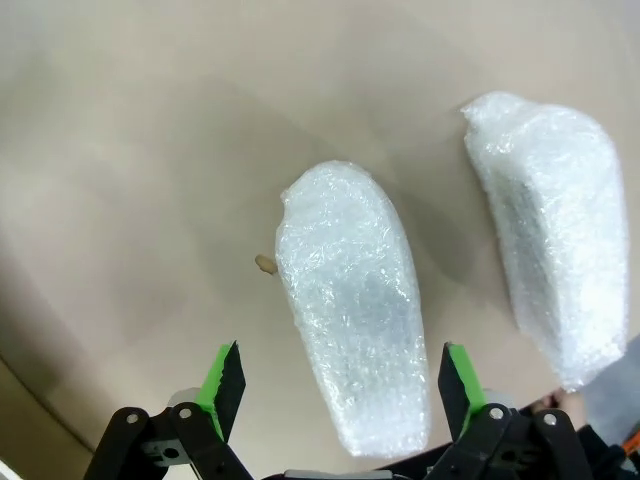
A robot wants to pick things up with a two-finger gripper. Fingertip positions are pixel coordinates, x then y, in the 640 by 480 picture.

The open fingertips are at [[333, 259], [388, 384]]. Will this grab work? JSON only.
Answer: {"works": false, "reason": "too_narrow"}

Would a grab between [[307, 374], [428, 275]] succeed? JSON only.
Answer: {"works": true}

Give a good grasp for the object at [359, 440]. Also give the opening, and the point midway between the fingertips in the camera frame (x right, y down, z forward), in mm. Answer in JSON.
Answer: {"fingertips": [[291, 340], [433, 309]], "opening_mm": 77, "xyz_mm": [22, 41, 185]}

